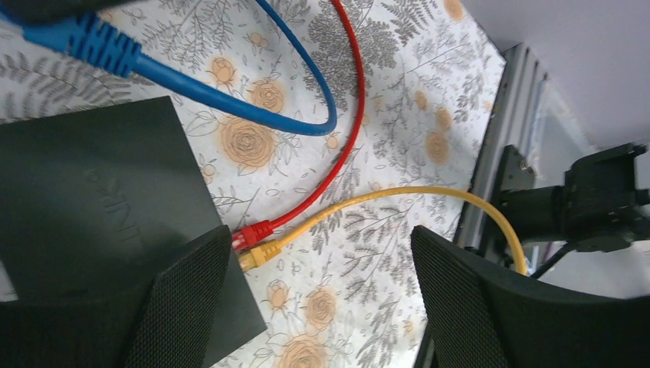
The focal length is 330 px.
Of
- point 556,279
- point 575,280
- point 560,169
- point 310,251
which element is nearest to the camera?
point 310,251

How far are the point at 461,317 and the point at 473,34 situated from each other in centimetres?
47.3

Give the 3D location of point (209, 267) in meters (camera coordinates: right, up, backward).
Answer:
(-0.043, -0.029, -0.121)

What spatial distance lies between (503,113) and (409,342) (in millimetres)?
345

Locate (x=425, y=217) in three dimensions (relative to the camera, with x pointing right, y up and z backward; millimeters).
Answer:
(103, -31, -341)

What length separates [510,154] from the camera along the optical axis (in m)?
0.432

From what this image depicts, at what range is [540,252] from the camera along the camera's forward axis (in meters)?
0.447

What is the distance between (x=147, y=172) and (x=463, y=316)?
6.87 inches

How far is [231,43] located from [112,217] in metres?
0.158

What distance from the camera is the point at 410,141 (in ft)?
1.146

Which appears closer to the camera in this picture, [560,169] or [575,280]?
[575,280]

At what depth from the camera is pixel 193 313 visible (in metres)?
0.106

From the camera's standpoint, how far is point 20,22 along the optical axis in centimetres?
6.9

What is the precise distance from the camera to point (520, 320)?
67 mm

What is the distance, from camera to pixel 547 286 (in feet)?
0.256

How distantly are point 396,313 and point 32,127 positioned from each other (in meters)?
0.288

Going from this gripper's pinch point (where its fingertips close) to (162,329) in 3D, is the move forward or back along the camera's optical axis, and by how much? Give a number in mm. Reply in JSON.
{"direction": "back", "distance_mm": 64}

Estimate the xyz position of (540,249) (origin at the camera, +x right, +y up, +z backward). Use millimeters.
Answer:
(292, -85, -447)

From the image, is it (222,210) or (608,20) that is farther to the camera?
(608,20)

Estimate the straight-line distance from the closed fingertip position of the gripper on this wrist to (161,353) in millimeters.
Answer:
80

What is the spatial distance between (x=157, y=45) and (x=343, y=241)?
7.97 inches

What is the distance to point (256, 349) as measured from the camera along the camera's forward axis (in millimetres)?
226

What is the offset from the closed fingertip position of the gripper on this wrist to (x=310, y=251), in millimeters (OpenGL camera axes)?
(-11, -32, -113)

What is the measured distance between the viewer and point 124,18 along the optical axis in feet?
0.715

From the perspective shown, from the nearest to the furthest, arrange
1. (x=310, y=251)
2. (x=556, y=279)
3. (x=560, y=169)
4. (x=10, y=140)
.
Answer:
(x=10, y=140)
(x=310, y=251)
(x=556, y=279)
(x=560, y=169)

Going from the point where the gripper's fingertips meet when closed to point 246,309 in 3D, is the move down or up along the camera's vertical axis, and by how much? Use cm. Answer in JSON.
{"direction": "down", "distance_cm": 5.6}

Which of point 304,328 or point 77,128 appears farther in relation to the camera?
point 304,328
